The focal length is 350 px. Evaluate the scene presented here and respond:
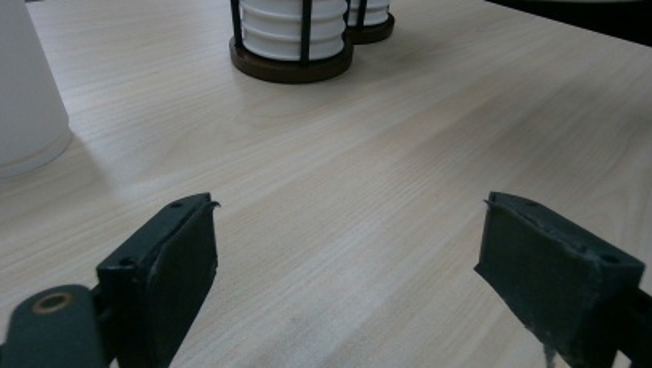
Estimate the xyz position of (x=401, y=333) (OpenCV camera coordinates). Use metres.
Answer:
(0.029, 0.058, 0.134)

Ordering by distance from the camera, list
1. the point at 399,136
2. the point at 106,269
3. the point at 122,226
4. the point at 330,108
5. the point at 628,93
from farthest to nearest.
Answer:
1. the point at 628,93
2. the point at 330,108
3. the point at 399,136
4. the point at 122,226
5. the point at 106,269

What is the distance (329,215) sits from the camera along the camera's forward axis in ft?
0.58

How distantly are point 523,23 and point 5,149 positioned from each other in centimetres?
50.7

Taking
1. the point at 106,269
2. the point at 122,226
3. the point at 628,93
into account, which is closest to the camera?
the point at 106,269

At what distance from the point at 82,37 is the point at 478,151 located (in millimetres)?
356

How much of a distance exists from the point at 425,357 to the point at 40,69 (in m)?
0.23

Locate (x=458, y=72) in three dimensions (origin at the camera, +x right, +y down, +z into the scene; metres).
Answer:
(0.118, -0.099, 0.309)

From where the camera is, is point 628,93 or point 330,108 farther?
point 628,93

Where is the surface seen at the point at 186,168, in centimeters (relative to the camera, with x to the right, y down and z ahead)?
(-7.8, -0.9, 19.4)

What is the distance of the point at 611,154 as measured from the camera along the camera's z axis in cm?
23.3

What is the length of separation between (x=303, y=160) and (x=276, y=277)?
79mm

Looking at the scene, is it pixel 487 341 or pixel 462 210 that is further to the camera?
pixel 462 210

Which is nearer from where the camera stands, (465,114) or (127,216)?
(127,216)

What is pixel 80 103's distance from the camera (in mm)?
235

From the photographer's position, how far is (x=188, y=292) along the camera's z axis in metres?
0.08

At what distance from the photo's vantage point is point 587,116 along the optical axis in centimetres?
26.9

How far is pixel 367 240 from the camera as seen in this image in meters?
0.17

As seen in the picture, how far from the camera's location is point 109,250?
15.2cm

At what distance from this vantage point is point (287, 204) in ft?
0.59

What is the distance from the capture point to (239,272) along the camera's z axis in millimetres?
148

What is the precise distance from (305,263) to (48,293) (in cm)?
10.2

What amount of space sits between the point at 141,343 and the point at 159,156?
0.510ft
